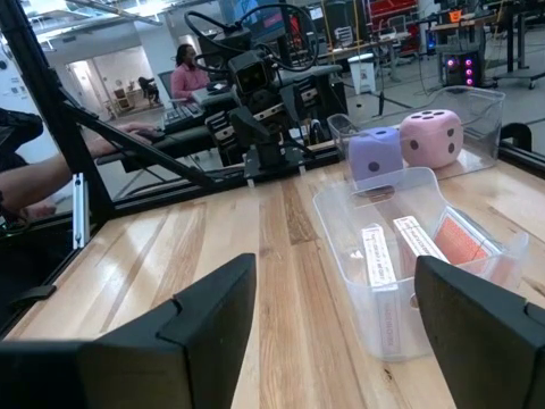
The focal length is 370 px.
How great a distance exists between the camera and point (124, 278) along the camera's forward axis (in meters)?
0.536

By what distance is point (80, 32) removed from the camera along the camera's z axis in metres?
4.257

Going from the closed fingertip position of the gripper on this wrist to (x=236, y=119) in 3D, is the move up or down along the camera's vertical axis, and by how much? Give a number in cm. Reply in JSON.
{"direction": "up", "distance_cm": 14.4}

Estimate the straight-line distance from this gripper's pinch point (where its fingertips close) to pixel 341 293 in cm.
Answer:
28.7

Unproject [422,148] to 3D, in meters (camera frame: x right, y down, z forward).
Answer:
(0.248, -0.093, 0.592)

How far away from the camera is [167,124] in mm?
1217

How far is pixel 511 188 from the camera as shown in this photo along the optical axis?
483 mm

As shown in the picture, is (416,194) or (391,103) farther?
(391,103)

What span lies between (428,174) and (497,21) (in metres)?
5.323

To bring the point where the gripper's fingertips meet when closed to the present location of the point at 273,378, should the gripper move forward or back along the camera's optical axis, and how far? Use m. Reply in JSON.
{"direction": "forward", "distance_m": 0.196}

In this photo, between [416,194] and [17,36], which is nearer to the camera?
[416,194]

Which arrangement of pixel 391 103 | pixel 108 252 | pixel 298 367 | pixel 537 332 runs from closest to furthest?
1. pixel 537 332
2. pixel 298 367
3. pixel 108 252
4. pixel 391 103

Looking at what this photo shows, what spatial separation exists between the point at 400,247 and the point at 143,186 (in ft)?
2.425

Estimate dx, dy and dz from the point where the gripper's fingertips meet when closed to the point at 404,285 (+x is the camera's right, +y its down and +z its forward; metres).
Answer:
(0.075, 0.038, 0.147)

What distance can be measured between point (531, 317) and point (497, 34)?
5.952 metres

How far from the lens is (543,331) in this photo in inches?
2.32

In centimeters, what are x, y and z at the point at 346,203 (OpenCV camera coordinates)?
(8.9, -0.1, 43.5)

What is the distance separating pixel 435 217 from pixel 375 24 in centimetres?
493.4

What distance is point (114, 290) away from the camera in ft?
1.682

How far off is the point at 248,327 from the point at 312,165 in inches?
26.98

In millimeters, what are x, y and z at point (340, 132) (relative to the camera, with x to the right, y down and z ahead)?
(115, -122, 619)

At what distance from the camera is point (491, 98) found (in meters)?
0.538

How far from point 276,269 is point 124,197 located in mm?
533

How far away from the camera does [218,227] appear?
616 mm

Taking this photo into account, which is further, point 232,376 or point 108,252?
point 108,252

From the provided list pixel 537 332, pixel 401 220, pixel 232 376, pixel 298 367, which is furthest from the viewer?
pixel 401 220

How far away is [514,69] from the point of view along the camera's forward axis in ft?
15.098
